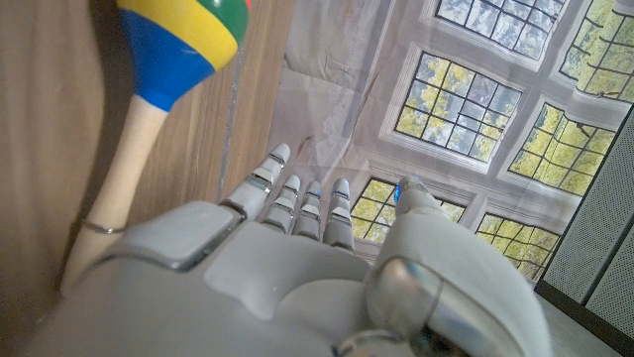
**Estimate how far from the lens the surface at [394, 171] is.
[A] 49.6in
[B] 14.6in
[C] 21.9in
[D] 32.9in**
C

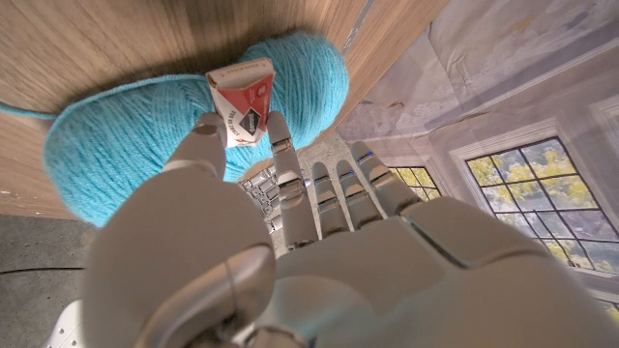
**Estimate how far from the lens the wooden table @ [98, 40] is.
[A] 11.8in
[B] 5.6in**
B

